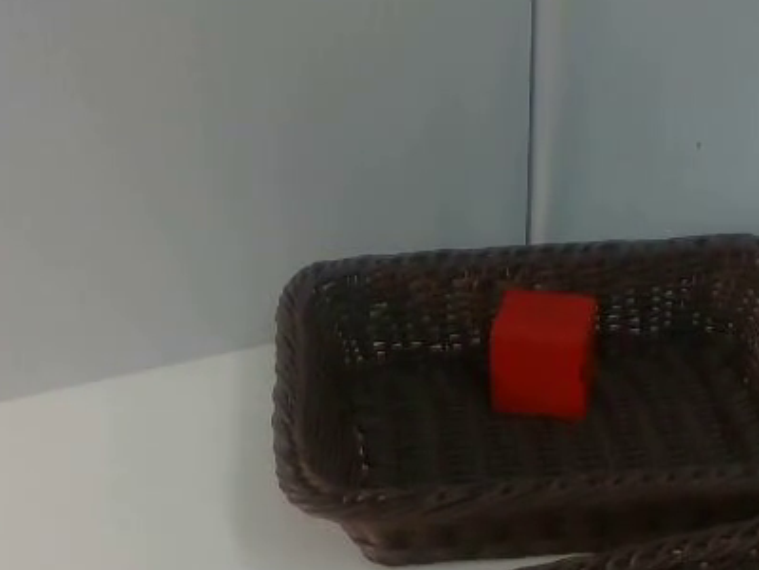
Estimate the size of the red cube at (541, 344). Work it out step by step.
Actual size ≈ 6.4 cm
Endpoints: (536, 415), (546, 293)
Size in the image = √((546 - 536)² + (415 - 293)²) = 122 px
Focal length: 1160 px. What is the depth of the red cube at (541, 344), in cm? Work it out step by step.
Depth = focal length × actual size / size in the image = 1160 × 6.4 / 122 = 60.9 cm
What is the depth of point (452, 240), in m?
0.688
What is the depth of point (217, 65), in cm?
56.5
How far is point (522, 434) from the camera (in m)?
0.613
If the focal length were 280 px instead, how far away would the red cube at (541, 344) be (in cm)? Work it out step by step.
Depth = focal length × actual size / size in the image = 280 × 6.4 / 122 = 14.7 cm
